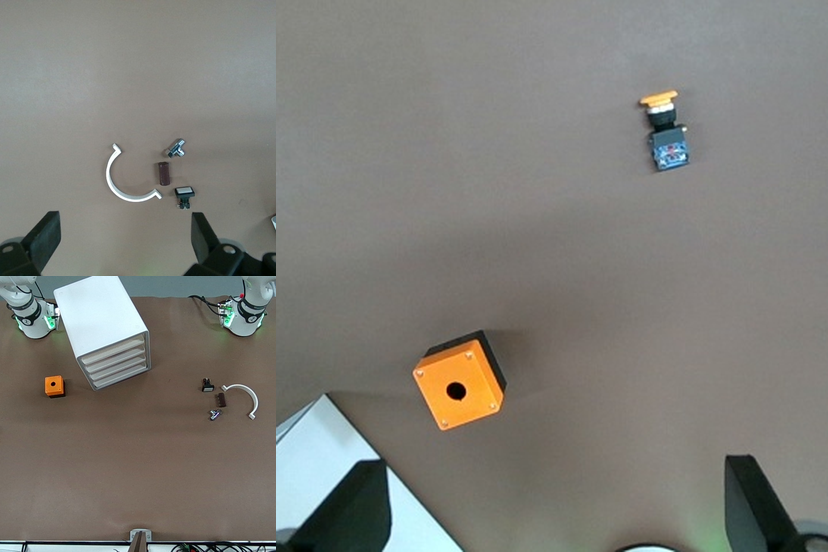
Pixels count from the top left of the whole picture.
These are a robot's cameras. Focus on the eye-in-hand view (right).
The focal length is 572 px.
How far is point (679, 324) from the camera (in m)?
0.669
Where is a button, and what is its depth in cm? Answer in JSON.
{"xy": [663, 122], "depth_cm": 60.1}
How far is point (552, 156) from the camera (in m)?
0.621
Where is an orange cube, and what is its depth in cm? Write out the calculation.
Position in the image: (462, 380)
Opposite edges: (445, 348), (476, 419)
Size in the image = sqrt((476 - 445)^2 + (419 - 348)^2) = 77 px
True size: about 8.6 cm
Depth = focal length * true size / size in the image = 572 * 8.6 / 77 = 63.9 cm
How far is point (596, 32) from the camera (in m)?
0.590
